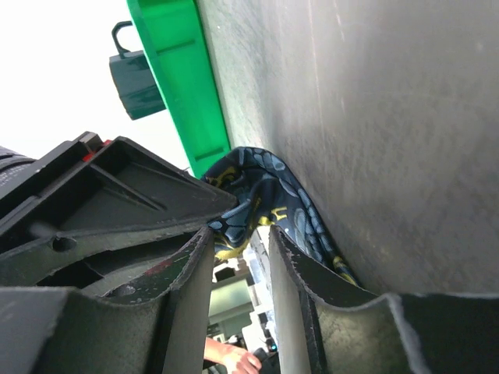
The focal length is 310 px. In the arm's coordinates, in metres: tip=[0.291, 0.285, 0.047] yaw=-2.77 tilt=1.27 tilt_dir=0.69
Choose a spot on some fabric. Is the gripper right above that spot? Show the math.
Fabric: pixel (273, 198)
Spot straight below the gripper: (241, 231)
Offset right in the picture ≈ -0.013 m (measured parallel to the ground, though from here the point appears right of the landing spot)
Offset up in the picture ≈ -0.007 m (measured parallel to the ground, though from here the point appears above the landing spot)
Picture right, in the arm's axes = (cos(yaw), sin(yaw)) = (cos(-2.77), sin(-2.77)) = (-0.932, -0.363)
Picture up, in the arm's axes = (-sin(yaw), cos(yaw)) = (0.363, -0.932)
Move = offset right × picture right + offset up × picture up = -0.013 × (-0.932, -0.363) + (-0.007) × (0.363, -0.932) = (0.010, 0.011) m
New position = tip + move = (0.291, 0.285) + (0.010, 0.011) = (0.301, 0.296) m
Length of the move = √(0.010² + 0.011²) = 0.015 m
Lined up (within 0.02 m)? 0.015 < 0.02, so yes
